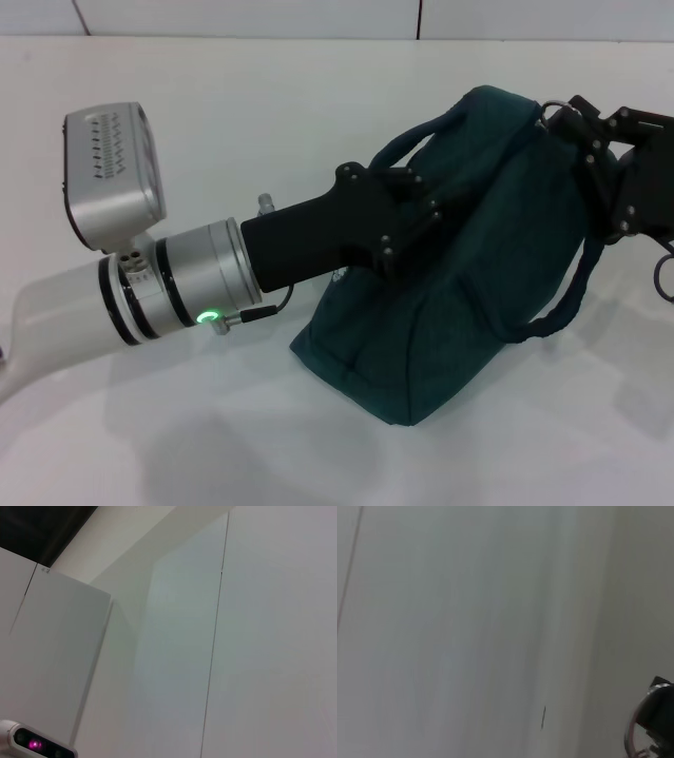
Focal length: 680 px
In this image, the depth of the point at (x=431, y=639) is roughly 81.6 centimeters.
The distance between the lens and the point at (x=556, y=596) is 129.2 centimeters.
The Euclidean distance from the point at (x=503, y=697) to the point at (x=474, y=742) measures 11.4 centimeters.
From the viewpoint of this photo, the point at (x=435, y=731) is 87.8 centimeters away.
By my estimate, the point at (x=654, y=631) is 166.3 centimeters from the camera.
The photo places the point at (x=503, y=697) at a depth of 110.3 centimeters.
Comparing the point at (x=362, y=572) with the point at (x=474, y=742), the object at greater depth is the point at (x=474, y=742).
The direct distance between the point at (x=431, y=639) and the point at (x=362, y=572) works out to 18.4 centimeters.
